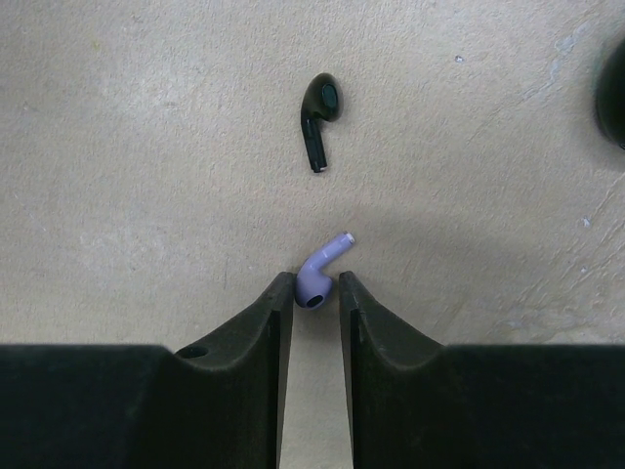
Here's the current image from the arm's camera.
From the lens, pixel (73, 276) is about 152 millimeters away.
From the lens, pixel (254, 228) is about 147 millimeters away.
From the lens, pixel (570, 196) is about 145 millimeters away.
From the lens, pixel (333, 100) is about 121 millimeters away.
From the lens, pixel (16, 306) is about 156 millimeters away.
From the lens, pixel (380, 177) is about 142 millimeters away.
